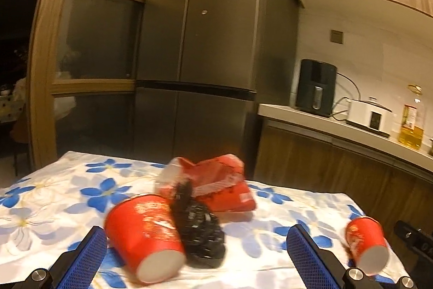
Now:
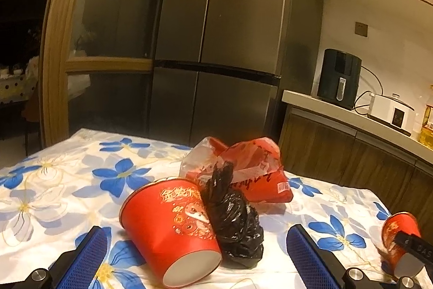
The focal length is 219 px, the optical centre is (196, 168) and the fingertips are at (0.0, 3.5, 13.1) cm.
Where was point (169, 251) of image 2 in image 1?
[141, 253]
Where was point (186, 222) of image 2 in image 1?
[154, 229]
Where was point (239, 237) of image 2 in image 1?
[201, 240]
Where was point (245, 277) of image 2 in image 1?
[210, 274]
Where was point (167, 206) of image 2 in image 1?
[139, 217]
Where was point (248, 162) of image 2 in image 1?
[214, 177]
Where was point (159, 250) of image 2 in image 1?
[133, 252]
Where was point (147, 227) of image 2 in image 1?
[124, 235]
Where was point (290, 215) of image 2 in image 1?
[257, 221]
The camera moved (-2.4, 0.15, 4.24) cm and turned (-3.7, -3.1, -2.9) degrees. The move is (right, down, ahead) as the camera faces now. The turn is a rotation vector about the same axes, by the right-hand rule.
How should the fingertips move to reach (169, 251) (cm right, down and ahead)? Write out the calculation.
Match in image 1: (141, 253)
Lens distortion: too large to triangulate
Depth ≈ 14.7 cm
Right of the camera ≈ -1.9 cm
Down from the camera ≈ 5.9 cm
From the fingertips = (right, down, depth) − fingertips = (-1.9, 5.9, 14.7) − (0.0, 3.5, 13.1) = (-1.9, 2.4, 1.6) cm
Between the fingers? no
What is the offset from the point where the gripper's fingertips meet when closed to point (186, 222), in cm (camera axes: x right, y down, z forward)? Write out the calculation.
Match in image 1: (154, 229)
Lens distortion: too large to triangulate
Depth ≈ 16.4 cm
Right of the camera = (x − centre x) × depth / focal length = (186 − 196) × 16.4 / 219 = -0.7 cm
Down from the camera = (y − centre y) × depth / focal length = (222 − 168) × 16.4 / 219 = 4.0 cm
From the fingertips = (right, down, depth) − fingertips = (-0.7, 4.0, 16.4) − (0.0, 3.5, 13.1) = (-0.7, 0.5, 3.3) cm
Between the fingers? no
